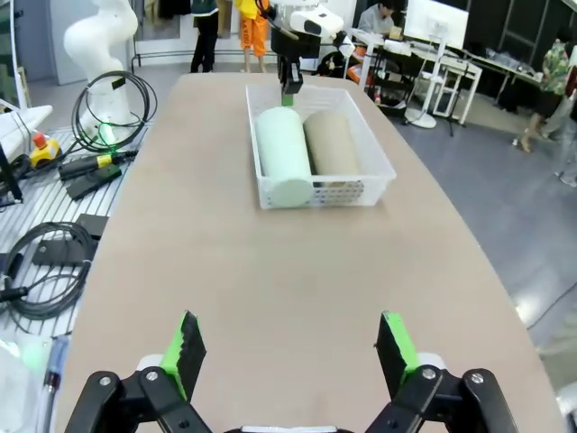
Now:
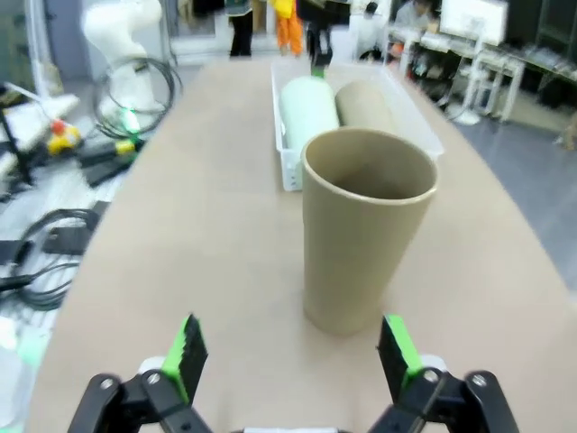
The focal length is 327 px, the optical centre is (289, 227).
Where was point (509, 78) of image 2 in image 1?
[471, 81]
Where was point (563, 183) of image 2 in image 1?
[521, 183]
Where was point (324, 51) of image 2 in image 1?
[295, 79]
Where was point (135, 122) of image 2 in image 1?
[113, 135]
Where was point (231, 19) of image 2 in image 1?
[196, 19]
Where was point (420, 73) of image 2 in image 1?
[382, 76]
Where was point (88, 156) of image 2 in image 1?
[70, 169]
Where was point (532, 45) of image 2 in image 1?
[496, 47]
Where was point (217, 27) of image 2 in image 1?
[182, 28]
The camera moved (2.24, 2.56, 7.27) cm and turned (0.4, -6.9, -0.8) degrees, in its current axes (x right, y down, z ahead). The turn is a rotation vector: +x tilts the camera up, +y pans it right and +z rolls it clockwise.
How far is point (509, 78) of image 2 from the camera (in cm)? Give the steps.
Same point in image 1: (471, 81)
Lens distortion: too large to triangulate
Estimated depth ≈ 265.8 cm
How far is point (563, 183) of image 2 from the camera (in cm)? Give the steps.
Same point in image 1: (521, 183)
Lens distortion: too large to triangulate
Estimated depth ≈ 208.2 cm
